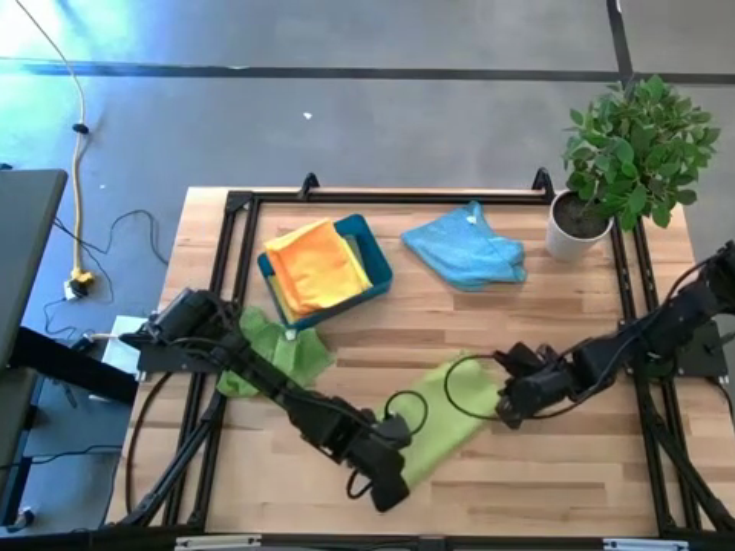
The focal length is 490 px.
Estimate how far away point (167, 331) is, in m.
0.655
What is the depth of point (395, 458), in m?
0.745
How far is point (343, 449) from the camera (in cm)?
73.9
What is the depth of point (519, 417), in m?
0.866
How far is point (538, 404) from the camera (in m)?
0.769
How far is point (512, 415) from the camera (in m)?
0.859
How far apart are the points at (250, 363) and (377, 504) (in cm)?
33.0
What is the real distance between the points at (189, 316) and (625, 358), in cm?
63.6
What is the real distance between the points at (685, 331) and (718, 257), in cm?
19.7
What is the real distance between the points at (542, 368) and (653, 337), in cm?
21.8
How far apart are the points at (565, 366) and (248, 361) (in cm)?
48.4
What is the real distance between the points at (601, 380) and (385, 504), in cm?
40.2
